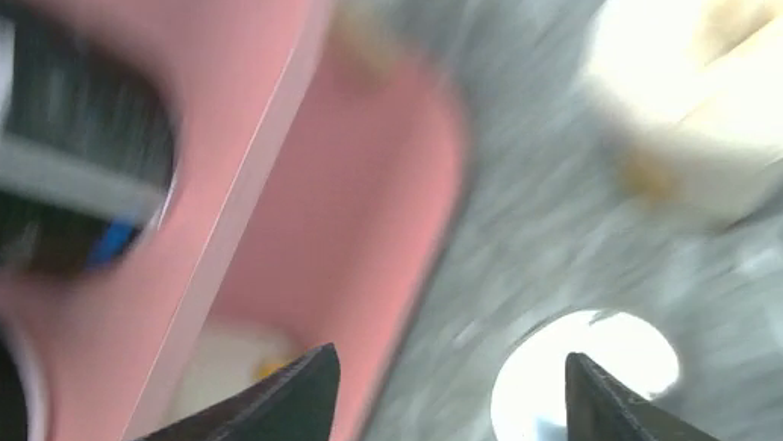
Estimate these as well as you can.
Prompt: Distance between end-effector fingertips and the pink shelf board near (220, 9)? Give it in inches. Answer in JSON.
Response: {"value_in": 6.8}

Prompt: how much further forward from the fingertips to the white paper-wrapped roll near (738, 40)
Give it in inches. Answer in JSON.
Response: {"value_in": 6.2}

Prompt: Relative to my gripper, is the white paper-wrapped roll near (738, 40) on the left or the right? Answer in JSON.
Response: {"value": "right"}

